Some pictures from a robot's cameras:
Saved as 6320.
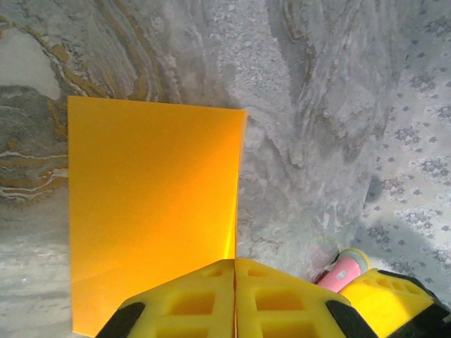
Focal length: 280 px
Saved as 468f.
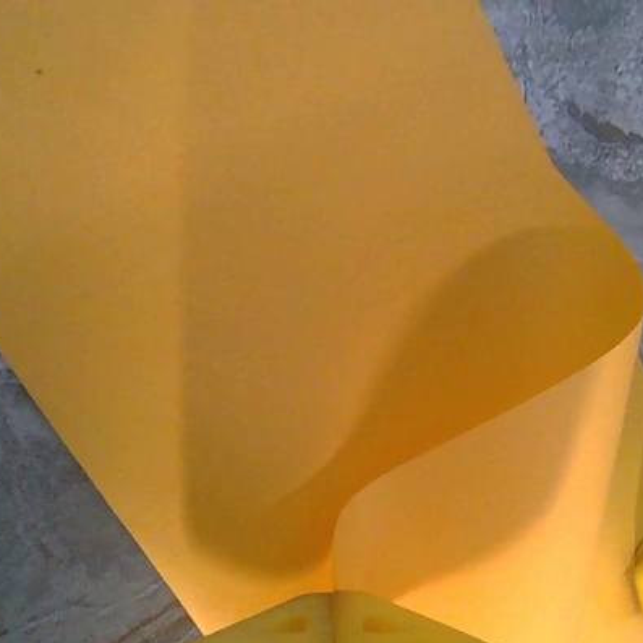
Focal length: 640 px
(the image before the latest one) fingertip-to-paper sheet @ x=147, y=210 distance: 2.2 inches
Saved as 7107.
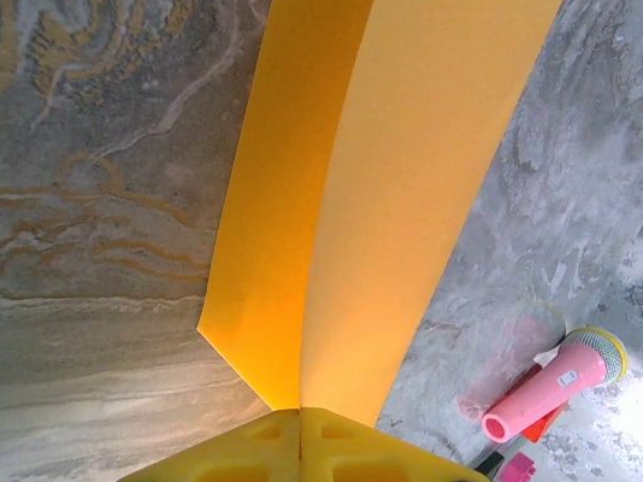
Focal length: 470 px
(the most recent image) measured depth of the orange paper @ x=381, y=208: 4.2 inches
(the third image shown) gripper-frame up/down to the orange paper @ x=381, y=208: 1.4 inches up
